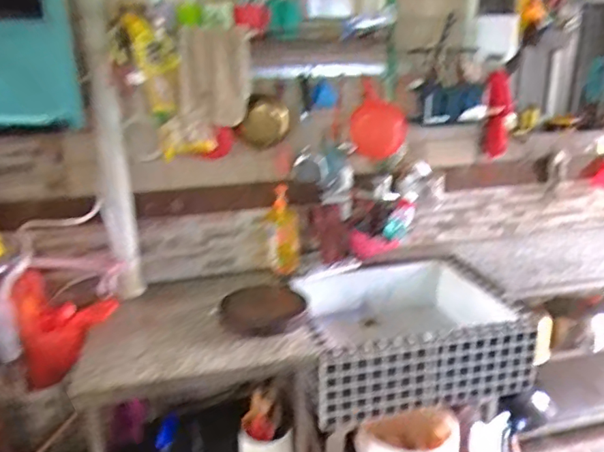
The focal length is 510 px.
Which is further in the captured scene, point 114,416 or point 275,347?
point 114,416

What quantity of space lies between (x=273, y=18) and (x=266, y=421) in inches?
44.91

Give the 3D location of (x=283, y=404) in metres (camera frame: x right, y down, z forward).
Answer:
(-0.053, 0.510, 1.464)

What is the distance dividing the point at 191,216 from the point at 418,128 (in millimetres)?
814

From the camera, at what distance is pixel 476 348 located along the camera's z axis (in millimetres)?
1435

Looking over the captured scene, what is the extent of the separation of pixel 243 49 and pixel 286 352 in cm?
82.2

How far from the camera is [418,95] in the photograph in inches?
66.37

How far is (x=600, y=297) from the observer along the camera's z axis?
2337 mm

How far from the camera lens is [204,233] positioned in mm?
1701

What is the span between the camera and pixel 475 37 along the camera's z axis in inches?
69.27

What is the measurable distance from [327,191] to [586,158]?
46.20 inches

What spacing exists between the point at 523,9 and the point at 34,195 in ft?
5.664

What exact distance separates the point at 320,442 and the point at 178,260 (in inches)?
29.18

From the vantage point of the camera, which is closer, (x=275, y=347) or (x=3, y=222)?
(x=275, y=347)

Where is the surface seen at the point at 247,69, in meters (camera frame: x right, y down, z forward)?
(-0.156, -0.446, 1.457)

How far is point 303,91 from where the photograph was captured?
1.621 meters

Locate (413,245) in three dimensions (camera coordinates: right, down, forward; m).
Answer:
(0.436, 0.076, 2.010)

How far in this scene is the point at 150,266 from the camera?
1.742 metres

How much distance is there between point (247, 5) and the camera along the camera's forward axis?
1.396 meters

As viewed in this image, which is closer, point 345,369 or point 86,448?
point 345,369

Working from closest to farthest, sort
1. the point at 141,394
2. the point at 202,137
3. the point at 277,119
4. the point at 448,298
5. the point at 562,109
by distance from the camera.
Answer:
the point at 141,394 < the point at 202,137 < the point at 277,119 < the point at 448,298 < the point at 562,109

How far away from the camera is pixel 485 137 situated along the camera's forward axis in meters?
1.904

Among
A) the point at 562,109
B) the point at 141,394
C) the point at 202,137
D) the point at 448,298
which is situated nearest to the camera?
the point at 141,394
